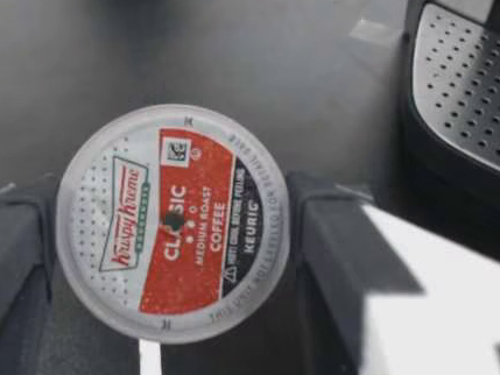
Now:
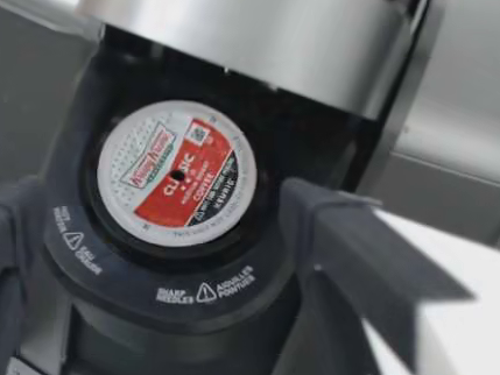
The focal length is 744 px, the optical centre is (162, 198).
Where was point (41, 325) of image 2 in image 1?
out of view
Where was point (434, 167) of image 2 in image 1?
out of view
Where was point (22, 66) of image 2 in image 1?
out of view
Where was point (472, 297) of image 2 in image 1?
on the gripper
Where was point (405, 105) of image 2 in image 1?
out of view
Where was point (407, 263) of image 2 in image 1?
on the gripper
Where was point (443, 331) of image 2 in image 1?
on the gripper
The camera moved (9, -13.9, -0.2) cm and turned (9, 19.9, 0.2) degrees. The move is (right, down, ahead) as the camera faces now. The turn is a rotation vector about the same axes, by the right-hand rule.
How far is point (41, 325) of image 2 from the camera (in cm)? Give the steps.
Match in image 1: out of view, so can't triangulate
Depth by eye ≈ 43.6 cm
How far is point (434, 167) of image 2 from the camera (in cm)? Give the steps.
Match in image 1: out of view, so can't triangulate
Depth by eye ≈ 27.6 cm
